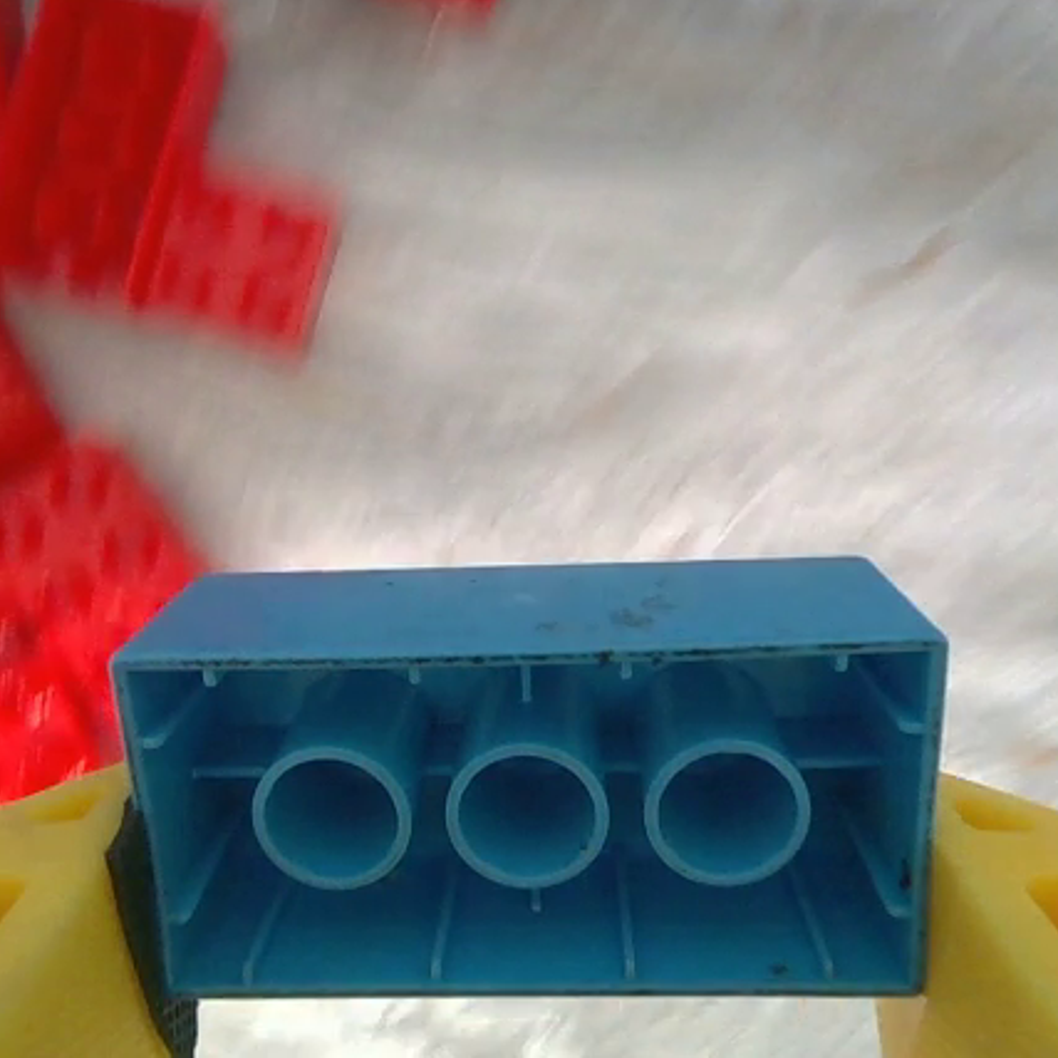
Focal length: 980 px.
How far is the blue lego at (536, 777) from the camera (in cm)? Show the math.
Actual span ≈ 6.1 cm
Endpoints: (132, 779), (935, 776)
Span in pixels = √((935 - 132)² + (779 - 776)²) = 803 px
Depth = focal length × actual span / span in pixels = 980 × 6.1 / 803 = 7.4 cm
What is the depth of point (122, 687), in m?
0.075
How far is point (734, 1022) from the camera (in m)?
0.216
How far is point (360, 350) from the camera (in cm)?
21.1
